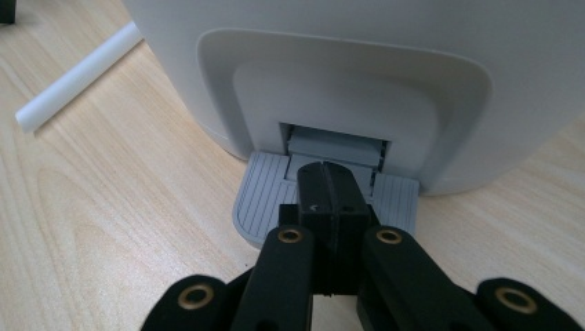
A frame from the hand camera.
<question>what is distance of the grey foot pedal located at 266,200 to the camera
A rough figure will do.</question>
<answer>4 in</answer>
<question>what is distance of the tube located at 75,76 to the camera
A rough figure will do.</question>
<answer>7 in</answer>
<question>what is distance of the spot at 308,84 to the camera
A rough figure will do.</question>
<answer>3 in</answer>
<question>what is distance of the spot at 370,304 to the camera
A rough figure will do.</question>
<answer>3 in</answer>
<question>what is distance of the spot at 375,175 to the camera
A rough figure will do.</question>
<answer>4 in</answer>
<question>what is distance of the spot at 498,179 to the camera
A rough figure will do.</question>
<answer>5 in</answer>
